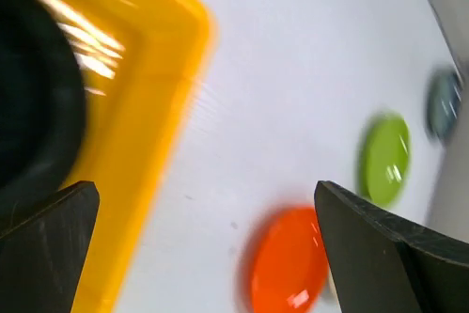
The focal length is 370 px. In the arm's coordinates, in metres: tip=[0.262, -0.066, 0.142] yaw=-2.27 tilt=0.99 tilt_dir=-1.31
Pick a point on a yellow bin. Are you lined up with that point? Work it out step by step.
Yellow bin: at (135, 29)
Where the gripper would land if it went straight down: (78, 152)
Offset right in the image ≈ 0.044 m
Offset up in the image ≈ 0.087 m
Image right, in the arm's axes = (cos(yaw), sin(yaw)) = (cos(-2.27), sin(-2.27)) = (-0.644, -0.765)
Image up, in the arm's axes = (-sin(yaw), cos(yaw)) = (0.765, -0.644)
Move = offset right * image right + offset up * image up = 0.044 * (-0.644, -0.765) + 0.087 * (0.765, -0.644) = (0.038, -0.090) m
Goal = tip + move = (0.262, -0.066) + (0.038, -0.090) = (0.300, -0.156) m
Length of the move = sqrt(0.038^2 + (-0.090)^2) = 0.098 m
Lined up (within 0.02 m)? 0.098 >= 0.02, so no
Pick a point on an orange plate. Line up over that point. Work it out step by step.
Orange plate: at (289, 269)
Where the gripper would land if it went straight down: (78, 152)
Offset right in the image ≈ 0.244 m
Offset up in the image ≈ -0.166 m
Image right, in the arm's axes = (cos(yaw), sin(yaw)) = (cos(-2.27), sin(-2.27)) = (-0.644, -0.765)
Image up, in the arm's axes = (-sin(yaw), cos(yaw)) = (0.765, -0.644)
Move = offset right * image right + offset up * image up = 0.244 * (-0.644, -0.765) + (-0.166) * (0.765, -0.644) = (-0.284, -0.080) m
Goal = tip + move = (0.262, -0.066) + (-0.284, -0.080) = (-0.022, -0.146) m
Length of the move = sqrt((-0.284)^2 + (-0.080)^2) = 0.295 m
Already lined up (within 0.02 m)? 0.295 >= 0.02, so no
